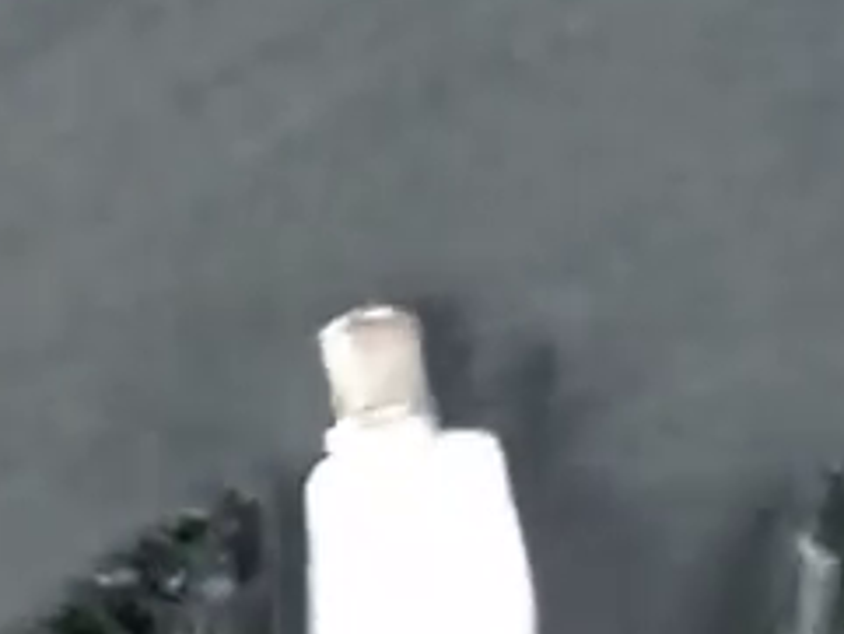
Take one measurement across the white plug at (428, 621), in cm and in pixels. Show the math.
Real span ≈ 1.6 cm
Edge pixels: (314, 626), (535, 617)
Span in the image = √((535 − 314)² + (626 − 617)²) = 221 px
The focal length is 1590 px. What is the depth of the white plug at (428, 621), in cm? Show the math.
Distance = focal length × real span / span in the image = 1590 × 1.6 / 221 = 11.5 cm
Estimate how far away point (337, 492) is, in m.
0.114
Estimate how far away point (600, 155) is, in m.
0.115
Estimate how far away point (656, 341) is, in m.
0.121
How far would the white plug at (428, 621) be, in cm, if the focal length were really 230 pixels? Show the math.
Distance = focal length × real span / span in the image = 230 × 1.6 / 221 = 1.7 cm
